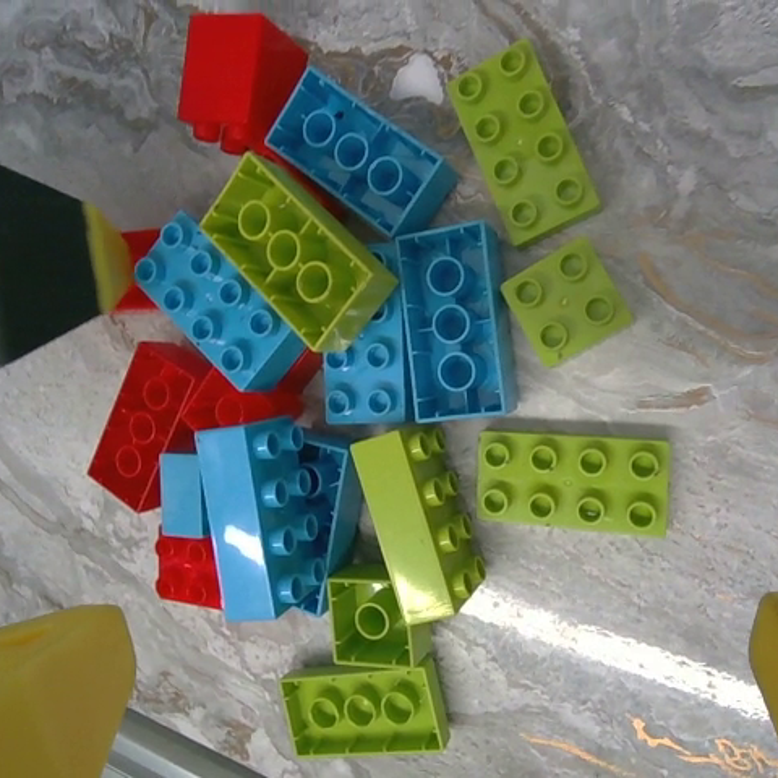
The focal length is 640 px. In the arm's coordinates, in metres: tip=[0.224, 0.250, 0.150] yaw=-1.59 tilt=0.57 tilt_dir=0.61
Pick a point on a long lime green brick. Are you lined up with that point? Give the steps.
Long lime green brick: at (315, 274)
Spot straight below the gripper: (573, 496)
Error right in the picture: about -0.074 m
Error up in the picture: about 0.075 m
Picture right, in the arm's axes = (cos(yaw), sin(yaw)) = (cos(-1.59), sin(-1.59)) = (-0.019, -1.000)
Picture up, in the arm's axes = (-sin(yaw), cos(yaw)) = (1.000, -0.019)
Move = error right * picture right + error up * picture up = -0.074 * (-0.019, -1.000) + 0.075 * (1.000, -0.019) = (0.076, 0.073) m
Goal = tip + move = (0.224, 0.250) + (0.076, 0.073) = (0.300, 0.323) m
Length of the move = sqrt(0.076^2 + 0.073^2) = 0.105 m
Lined up (within 0.02 m)? 0.105 >= 0.02, so no
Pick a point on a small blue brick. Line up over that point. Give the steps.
Small blue brick: at (394, 182)
Spot straight below the gripper: (573, 496)
Error right in the picture: about -0.058 m
Error up in the picture: about 0.110 m
Picture right, in the arm's axes = (cos(yaw), sin(yaw)) = (cos(-1.59), sin(-1.59)) = (-0.019, -1.000)
Picture up, in the arm's axes = (-sin(yaw), cos(yaw)) = (1.000, -0.019)
Move = error right * picture right + error up * picture up = -0.058 * (-0.019, -1.000) + 0.110 * (1.000, -0.019) = (0.111, 0.056) m
Goal = tip + move = (0.224, 0.250) + (0.111, 0.056) = (0.335, 0.306) m
Length of the move = sqrt(0.111^2 + 0.056^2) = 0.124 m
Lined up to begin with (within 0.02 m)? 0.124 >= 0.02, so no
